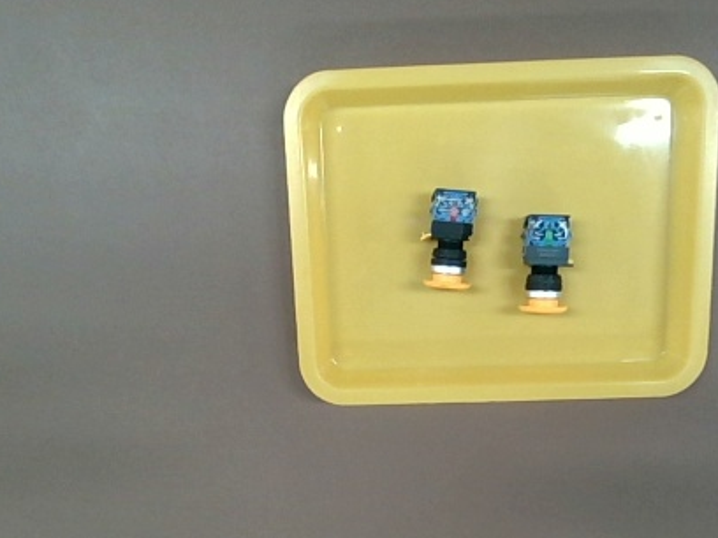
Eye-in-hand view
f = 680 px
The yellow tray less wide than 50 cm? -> Yes.
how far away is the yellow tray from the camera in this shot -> 54.6 cm.
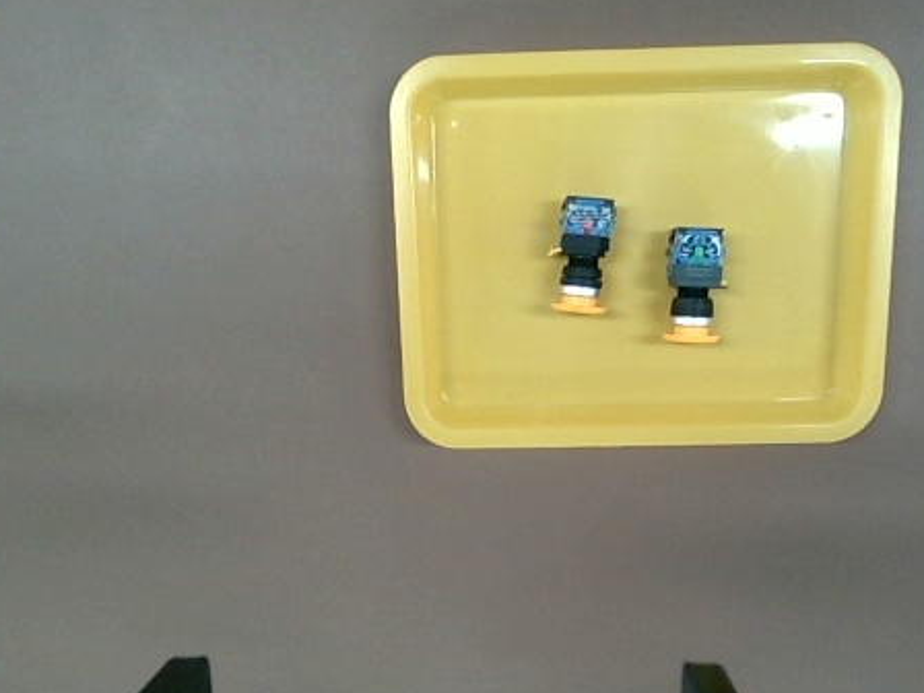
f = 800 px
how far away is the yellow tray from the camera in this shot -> 54.6 cm.
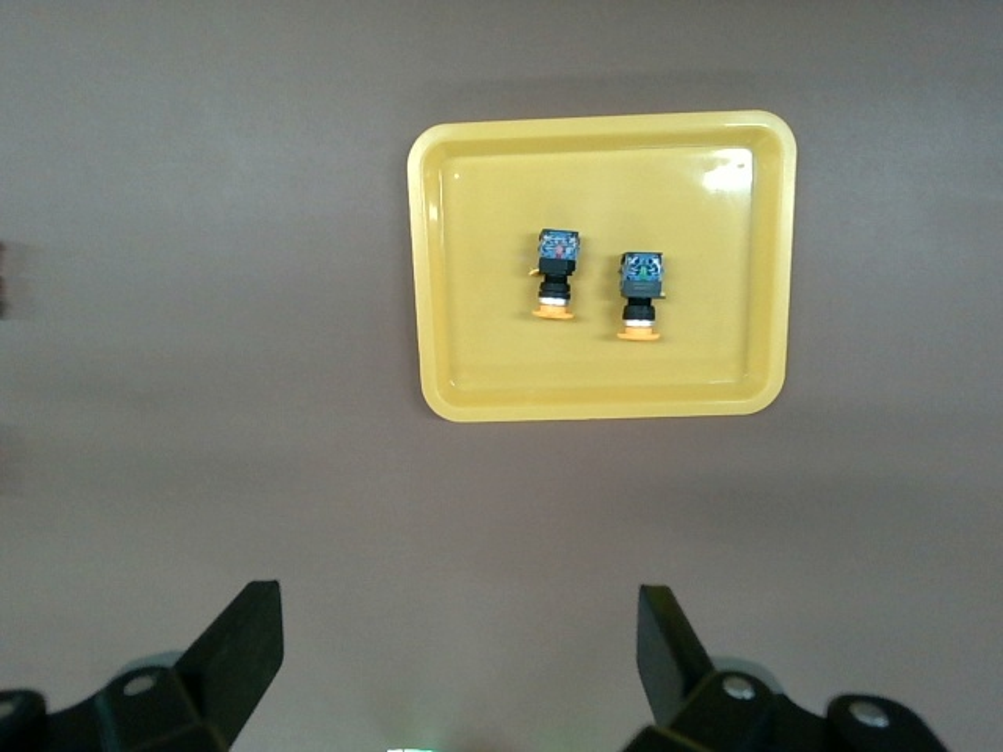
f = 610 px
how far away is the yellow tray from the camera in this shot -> 54.6 cm.
